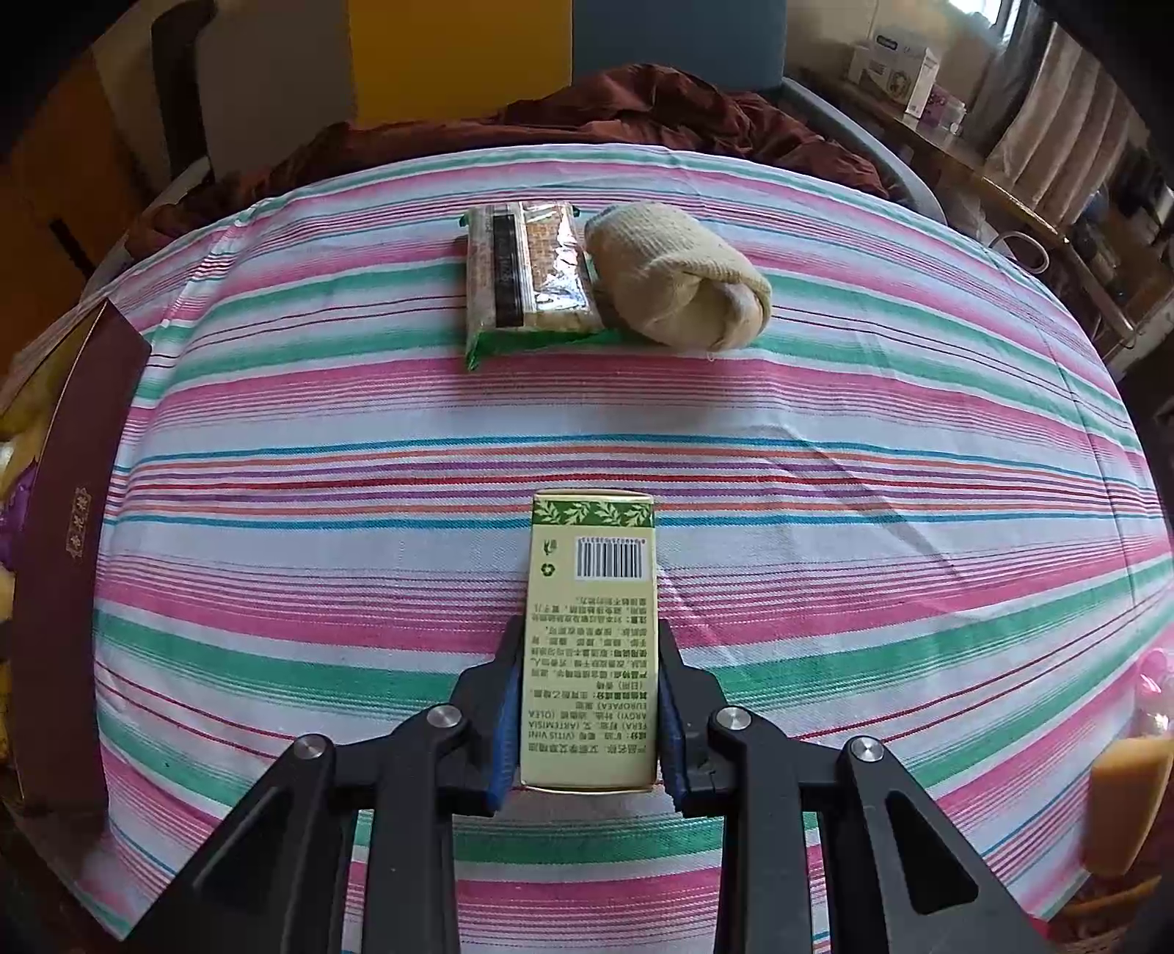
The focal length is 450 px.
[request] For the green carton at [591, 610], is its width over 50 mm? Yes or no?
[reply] No
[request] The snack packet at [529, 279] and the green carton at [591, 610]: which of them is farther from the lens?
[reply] snack packet
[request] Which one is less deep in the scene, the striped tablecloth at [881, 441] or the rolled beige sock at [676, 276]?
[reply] rolled beige sock
